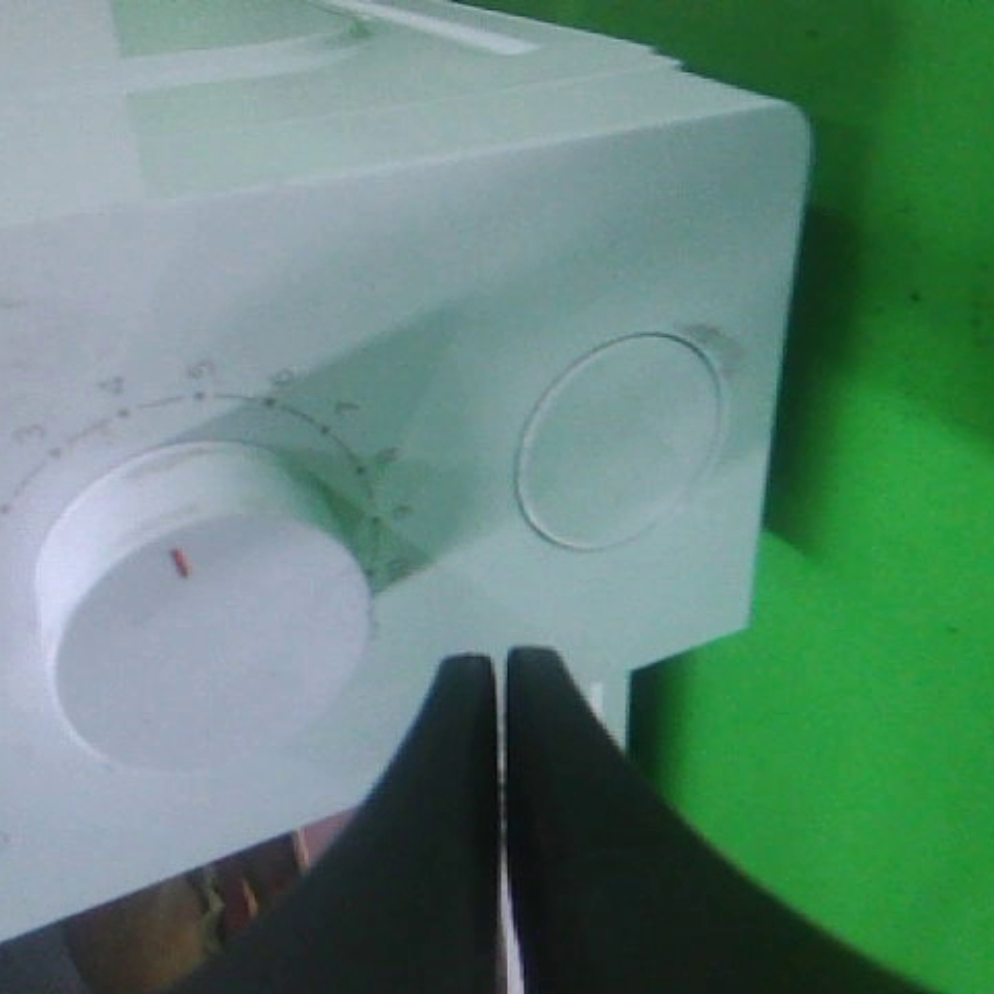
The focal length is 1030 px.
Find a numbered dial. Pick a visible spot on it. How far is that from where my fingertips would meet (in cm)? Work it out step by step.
Where the fingertips would meet: at (476, 729), depth ≈ 12.0 cm
Numbered dial: at (199, 605), depth ≈ 11.4 cm
Ahead = object depth - fingertip depth = 11.4 - 12.0 = -0.6 cm
Right of the fingertips ≈ -3.0 cm
Down from the fingertips ≈ -1.5 cm
Total distance = √(ahead² + right² + down²) = √((-0.6)² + (-3.0)² + (-1.5)²) = 3.4 cm
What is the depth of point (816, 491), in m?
0.180
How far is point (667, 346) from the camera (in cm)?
14.2
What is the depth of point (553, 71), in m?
0.165
